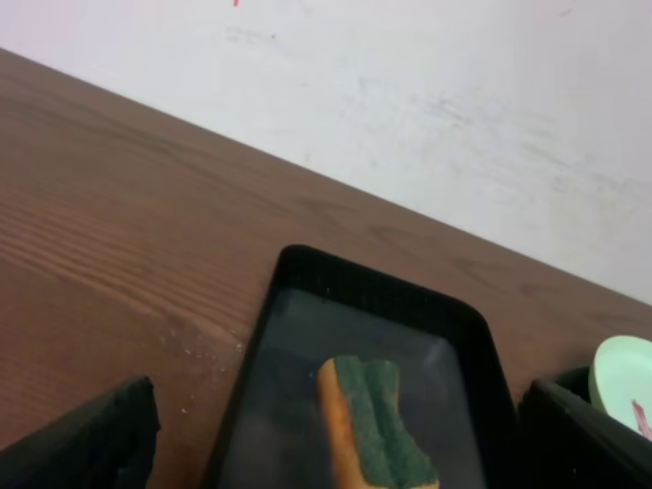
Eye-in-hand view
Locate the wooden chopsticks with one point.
I can't spot any wooden chopsticks.

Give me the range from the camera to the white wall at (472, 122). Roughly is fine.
~0.54 m.

